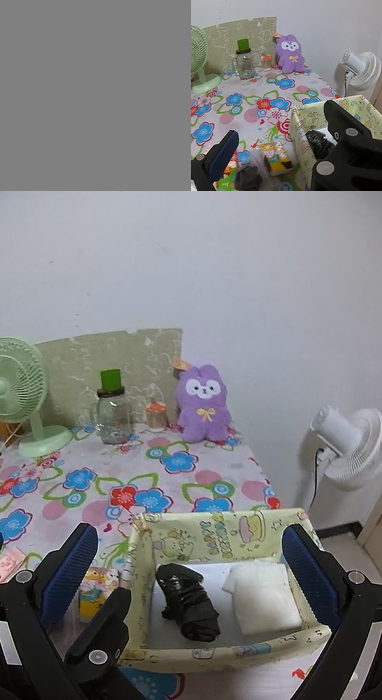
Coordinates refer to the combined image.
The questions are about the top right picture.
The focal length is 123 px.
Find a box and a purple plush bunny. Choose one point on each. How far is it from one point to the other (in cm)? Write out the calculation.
Box: at (303, 120), depth ≈ 27.1 cm
Purple plush bunny: at (290, 54), depth ≈ 58.0 cm
Offset across the image ≈ 25.9 cm
Depth offset = 58.0 - 27.1 = 30.9 cm
Distance = √(offset across the image² + depth offset²) = √(25.9² + 30.9²) = 40.3 cm
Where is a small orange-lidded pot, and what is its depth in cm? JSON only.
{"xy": [266, 62], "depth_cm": 60.9}
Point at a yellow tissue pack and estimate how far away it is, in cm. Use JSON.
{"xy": [276, 158], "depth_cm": 21.9}
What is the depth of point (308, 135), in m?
0.246
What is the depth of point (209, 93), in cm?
46.8
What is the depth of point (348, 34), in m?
0.729
